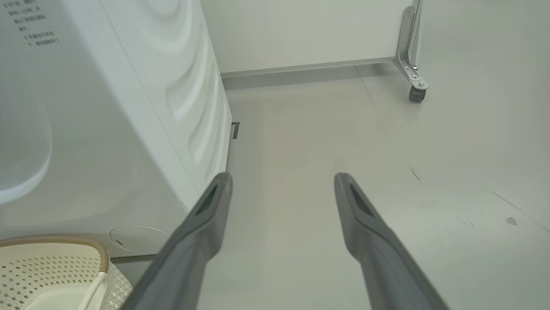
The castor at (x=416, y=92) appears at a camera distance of 80.2 centimetres.
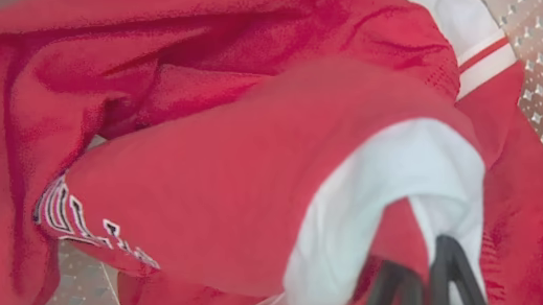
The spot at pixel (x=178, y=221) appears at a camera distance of 14.8 centimetres.
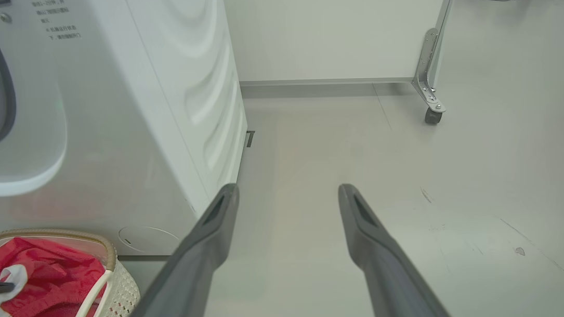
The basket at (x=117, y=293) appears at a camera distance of 35.3 centimetres.
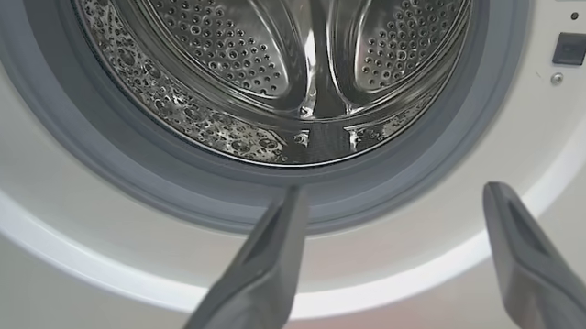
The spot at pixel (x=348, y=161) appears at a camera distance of 36.7 centimetres.
